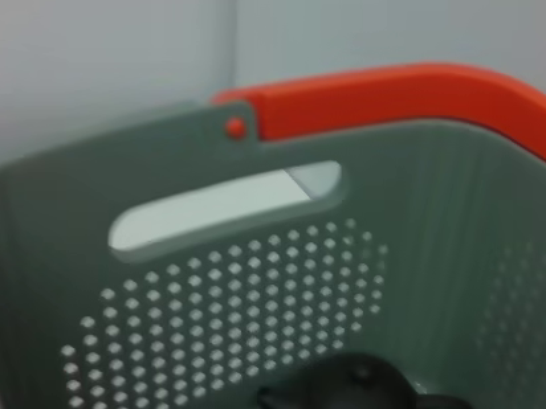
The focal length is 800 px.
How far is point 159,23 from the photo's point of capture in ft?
2.137

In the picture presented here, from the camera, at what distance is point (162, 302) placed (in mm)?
363

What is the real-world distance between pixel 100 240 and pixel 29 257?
0.031 metres

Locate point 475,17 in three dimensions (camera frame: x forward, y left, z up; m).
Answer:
(0.426, -0.108, 0.100)

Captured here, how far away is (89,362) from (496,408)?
21.3cm

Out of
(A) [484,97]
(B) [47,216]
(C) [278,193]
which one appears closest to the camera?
(B) [47,216]

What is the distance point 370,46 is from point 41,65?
26.8 centimetres

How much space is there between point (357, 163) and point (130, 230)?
0.771ft

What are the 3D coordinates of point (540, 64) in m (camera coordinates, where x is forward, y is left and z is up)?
(0.396, -0.133, 0.070)

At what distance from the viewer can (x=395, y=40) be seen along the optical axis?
0.491 m

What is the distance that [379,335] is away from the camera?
44.7cm

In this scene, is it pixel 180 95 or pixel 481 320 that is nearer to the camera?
pixel 481 320

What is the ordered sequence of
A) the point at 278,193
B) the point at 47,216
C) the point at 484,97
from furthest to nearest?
the point at 278,193, the point at 484,97, the point at 47,216

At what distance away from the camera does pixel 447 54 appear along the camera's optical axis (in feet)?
1.489

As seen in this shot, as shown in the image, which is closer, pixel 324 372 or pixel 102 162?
pixel 102 162

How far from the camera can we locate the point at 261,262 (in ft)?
1.248

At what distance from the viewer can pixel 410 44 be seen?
0.480 m

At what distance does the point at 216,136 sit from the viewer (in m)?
0.333

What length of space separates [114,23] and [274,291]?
0.329 meters

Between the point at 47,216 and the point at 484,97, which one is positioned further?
the point at 484,97

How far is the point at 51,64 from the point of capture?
0.639 meters

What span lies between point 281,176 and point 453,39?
21.9 centimetres

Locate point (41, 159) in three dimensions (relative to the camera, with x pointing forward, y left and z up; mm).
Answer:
(293, 82, 16)
